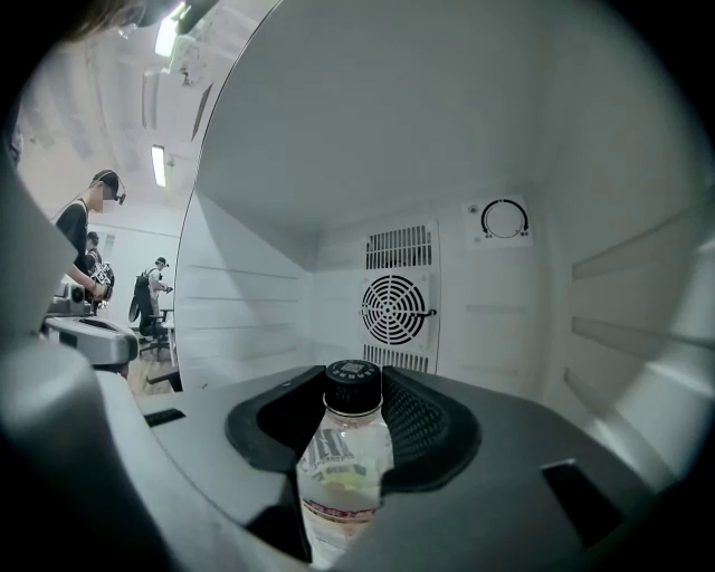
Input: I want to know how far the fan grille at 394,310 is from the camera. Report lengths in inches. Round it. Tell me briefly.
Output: Around 8 inches.
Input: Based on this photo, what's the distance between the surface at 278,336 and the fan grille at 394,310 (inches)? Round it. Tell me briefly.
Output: Roughly 8 inches.
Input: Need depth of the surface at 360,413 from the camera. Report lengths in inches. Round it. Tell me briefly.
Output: Roughly 3 inches.
